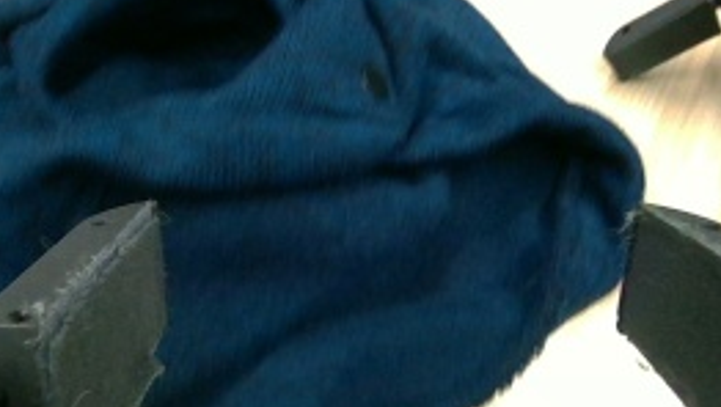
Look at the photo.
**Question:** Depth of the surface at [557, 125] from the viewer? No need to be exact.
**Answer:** roughly 19 centimeters

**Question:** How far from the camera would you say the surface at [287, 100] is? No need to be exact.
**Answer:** roughly 16 centimeters

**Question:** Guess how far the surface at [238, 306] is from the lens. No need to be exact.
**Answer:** roughly 16 centimeters

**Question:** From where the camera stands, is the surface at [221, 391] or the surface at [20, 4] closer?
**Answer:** the surface at [221, 391]

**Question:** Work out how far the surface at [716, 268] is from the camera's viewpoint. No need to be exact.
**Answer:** roughly 8 centimeters

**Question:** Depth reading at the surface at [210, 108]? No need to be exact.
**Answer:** roughly 16 centimeters

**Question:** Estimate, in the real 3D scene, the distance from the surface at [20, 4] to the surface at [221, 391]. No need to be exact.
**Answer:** roughly 14 centimeters

